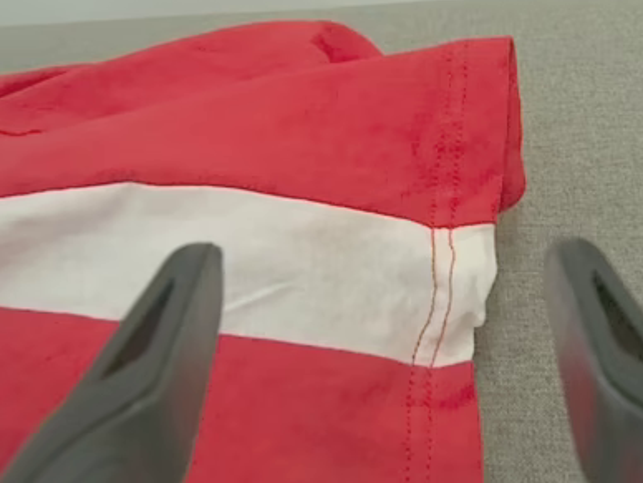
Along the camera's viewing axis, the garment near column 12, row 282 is 9.1in out.
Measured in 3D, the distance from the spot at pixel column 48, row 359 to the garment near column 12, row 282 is 1.0in.
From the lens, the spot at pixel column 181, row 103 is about 10.0in away.
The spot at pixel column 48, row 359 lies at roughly 8.6in from the camera.
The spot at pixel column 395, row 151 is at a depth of 8.9in.
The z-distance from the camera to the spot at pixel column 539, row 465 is 8.1in.
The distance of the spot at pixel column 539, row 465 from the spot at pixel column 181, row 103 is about 5.9in.
